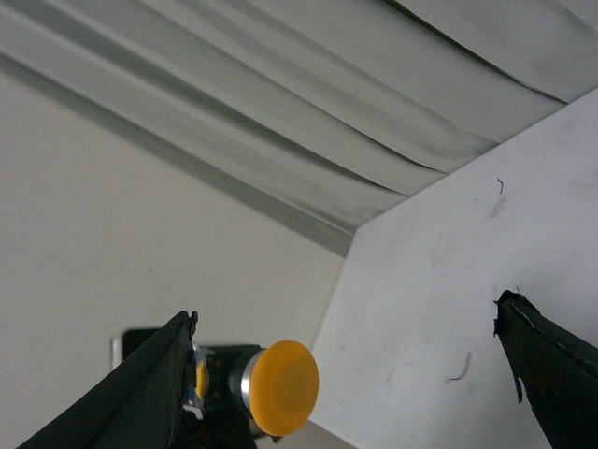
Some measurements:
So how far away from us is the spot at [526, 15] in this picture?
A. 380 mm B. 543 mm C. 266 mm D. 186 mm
A
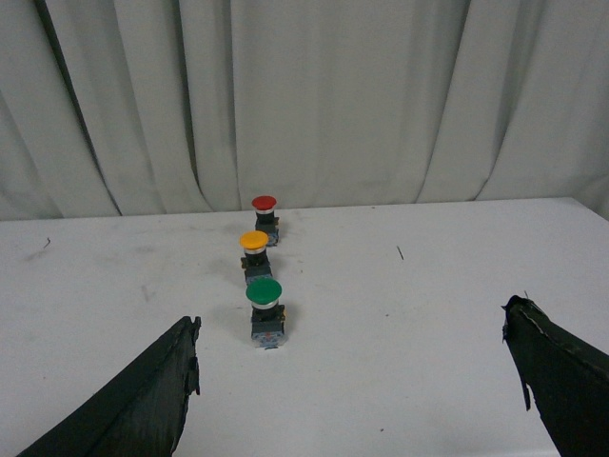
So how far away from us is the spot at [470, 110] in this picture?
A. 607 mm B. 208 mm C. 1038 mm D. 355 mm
A
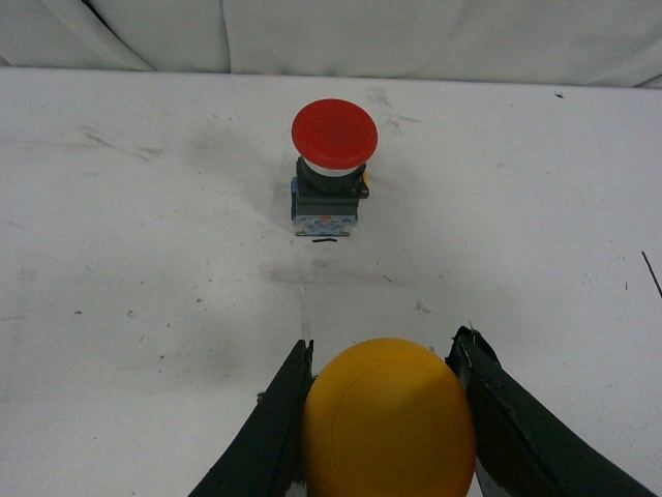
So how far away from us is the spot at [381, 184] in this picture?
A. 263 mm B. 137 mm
A
